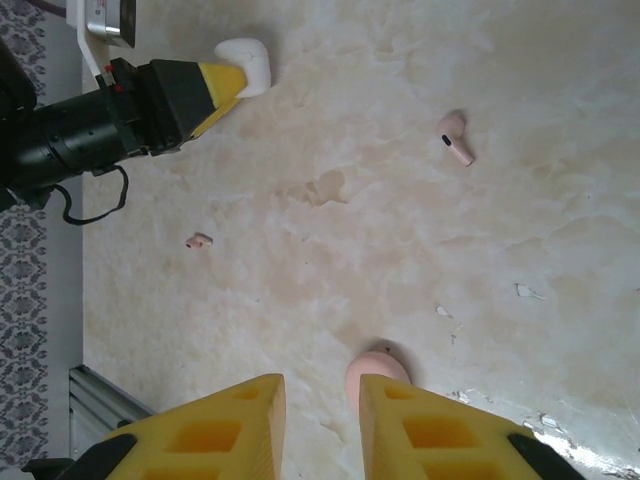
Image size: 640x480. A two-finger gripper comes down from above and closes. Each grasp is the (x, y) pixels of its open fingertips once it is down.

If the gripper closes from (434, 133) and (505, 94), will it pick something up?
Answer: No

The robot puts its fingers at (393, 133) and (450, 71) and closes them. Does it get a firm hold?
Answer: No

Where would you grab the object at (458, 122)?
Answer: [[423, 160], [491, 125]]

